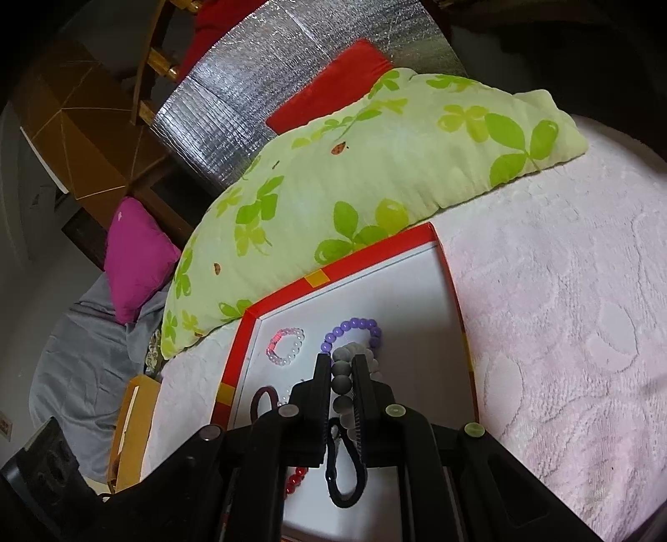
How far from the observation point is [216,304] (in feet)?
1.272

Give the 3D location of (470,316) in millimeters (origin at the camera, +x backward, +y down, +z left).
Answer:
(-175, 17, -100)

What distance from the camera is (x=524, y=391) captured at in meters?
0.121

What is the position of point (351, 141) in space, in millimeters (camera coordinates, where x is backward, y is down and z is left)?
(-251, -171, -15)

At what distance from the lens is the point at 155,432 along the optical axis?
39.5cm

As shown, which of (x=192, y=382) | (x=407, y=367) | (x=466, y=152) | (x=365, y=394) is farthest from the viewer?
(x=192, y=382)

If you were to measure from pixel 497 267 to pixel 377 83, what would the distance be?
47.8cm

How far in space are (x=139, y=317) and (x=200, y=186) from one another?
57.3 cm

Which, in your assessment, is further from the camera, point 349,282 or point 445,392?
point 349,282

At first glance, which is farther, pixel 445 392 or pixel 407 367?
pixel 407 367

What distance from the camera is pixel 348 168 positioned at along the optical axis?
9.92 inches

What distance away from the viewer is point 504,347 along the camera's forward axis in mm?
146

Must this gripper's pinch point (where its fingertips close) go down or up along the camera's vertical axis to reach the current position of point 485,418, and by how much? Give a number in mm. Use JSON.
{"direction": "down", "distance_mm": 41}

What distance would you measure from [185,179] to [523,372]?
1.148 meters

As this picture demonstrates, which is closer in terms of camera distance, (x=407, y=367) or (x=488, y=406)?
(x=488, y=406)

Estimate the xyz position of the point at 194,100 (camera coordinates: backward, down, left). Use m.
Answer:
(-0.593, -0.672, 0.497)

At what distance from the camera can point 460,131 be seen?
7.83 inches

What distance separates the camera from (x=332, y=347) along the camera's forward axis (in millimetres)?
231

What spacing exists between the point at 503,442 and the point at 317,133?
530mm

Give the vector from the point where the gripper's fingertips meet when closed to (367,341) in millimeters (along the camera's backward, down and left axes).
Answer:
(-82, 3, -24)

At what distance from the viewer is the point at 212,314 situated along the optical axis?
0.402m

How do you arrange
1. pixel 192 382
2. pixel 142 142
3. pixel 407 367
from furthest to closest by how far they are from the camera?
1. pixel 142 142
2. pixel 192 382
3. pixel 407 367

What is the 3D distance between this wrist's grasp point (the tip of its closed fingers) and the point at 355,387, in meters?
0.033

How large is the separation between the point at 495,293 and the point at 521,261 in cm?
3.9

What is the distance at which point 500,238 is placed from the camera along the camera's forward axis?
195 millimetres

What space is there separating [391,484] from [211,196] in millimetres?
1103

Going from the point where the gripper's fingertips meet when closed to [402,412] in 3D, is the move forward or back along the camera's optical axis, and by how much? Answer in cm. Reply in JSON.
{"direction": "back", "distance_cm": 5.3}
